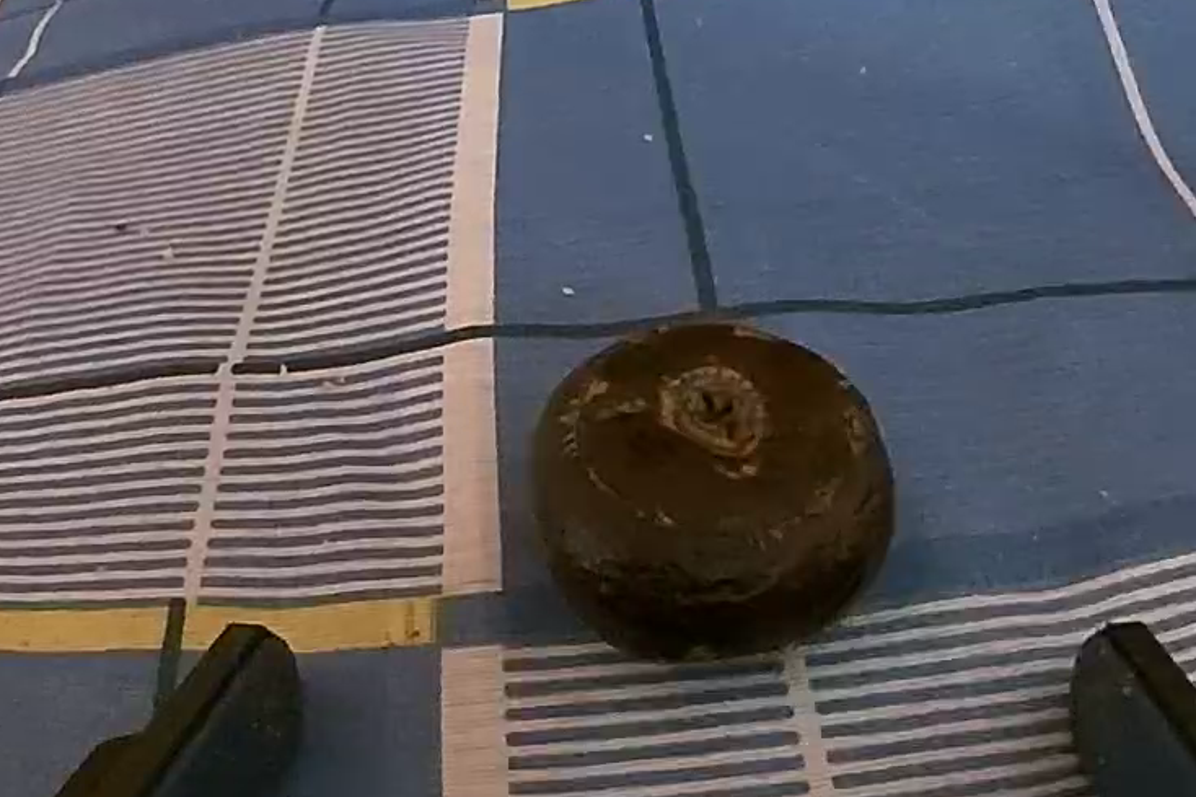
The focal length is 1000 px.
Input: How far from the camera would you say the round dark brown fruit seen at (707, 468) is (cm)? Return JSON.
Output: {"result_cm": 10.7}
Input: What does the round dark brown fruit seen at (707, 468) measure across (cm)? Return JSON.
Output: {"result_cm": 4.0}
